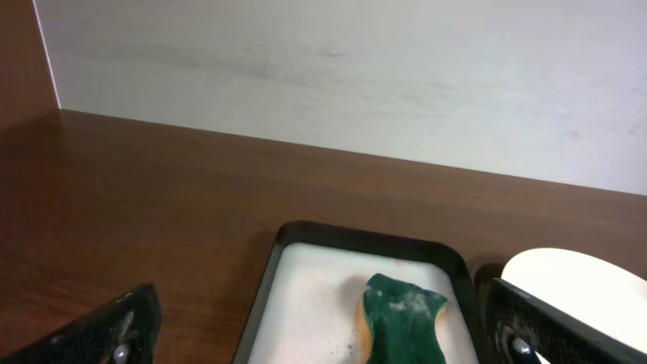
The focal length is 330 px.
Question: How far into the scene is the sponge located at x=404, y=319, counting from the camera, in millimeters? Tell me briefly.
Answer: The estimated depth of the sponge located at x=404, y=319 from the camera is 257 mm.

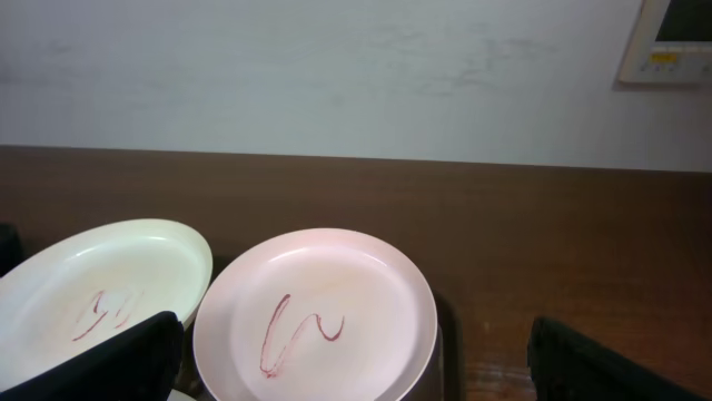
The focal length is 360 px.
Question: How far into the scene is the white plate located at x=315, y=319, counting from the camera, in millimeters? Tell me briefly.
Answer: The estimated depth of the white plate located at x=315, y=319 from the camera is 292 mm.

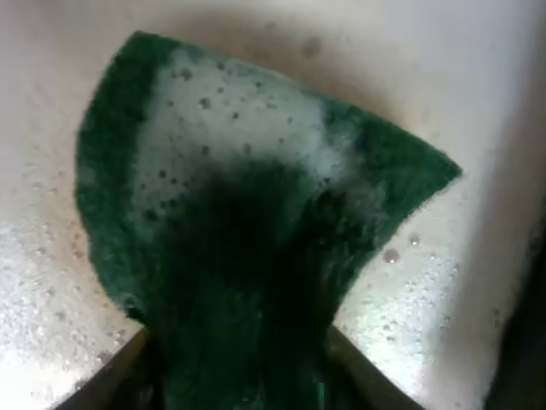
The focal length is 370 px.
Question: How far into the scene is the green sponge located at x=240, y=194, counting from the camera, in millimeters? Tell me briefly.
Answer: The estimated depth of the green sponge located at x=240, y=194 from the camera is 83 mm.

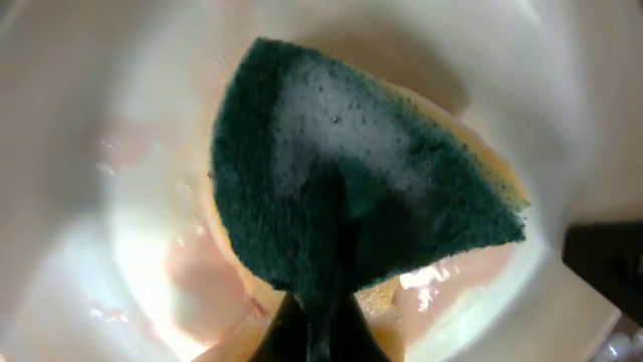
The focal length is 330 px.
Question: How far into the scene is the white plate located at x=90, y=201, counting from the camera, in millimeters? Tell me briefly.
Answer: The estimated depth of the white plate located at x=90, y=201 from the camera is 93 mm.

